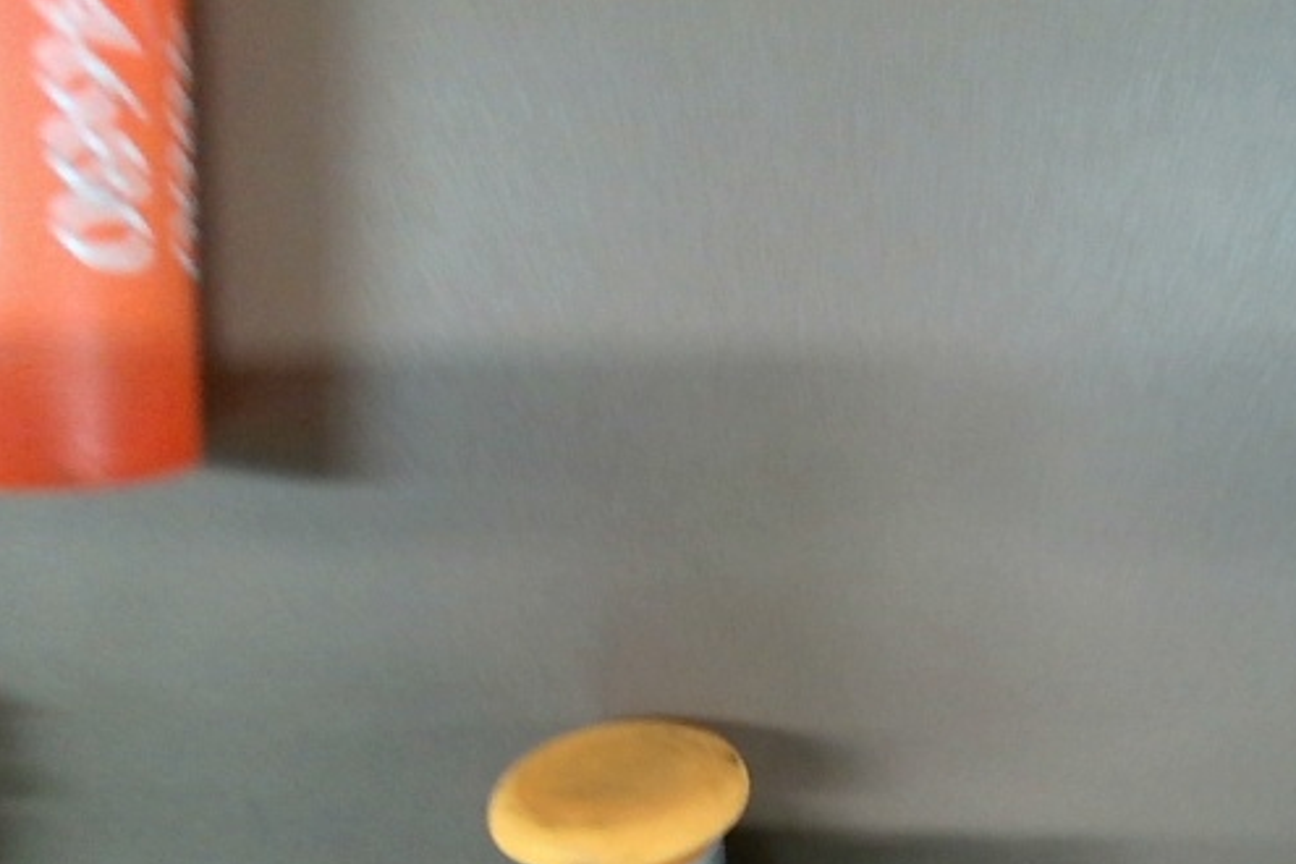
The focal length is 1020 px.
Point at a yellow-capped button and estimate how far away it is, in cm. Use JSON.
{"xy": [616, 805], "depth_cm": 15.2}
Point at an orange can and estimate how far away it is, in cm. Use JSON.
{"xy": [64, 98], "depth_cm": 12.7}
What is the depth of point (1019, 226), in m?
0.146
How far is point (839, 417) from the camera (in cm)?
15.5
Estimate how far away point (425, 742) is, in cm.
17.7
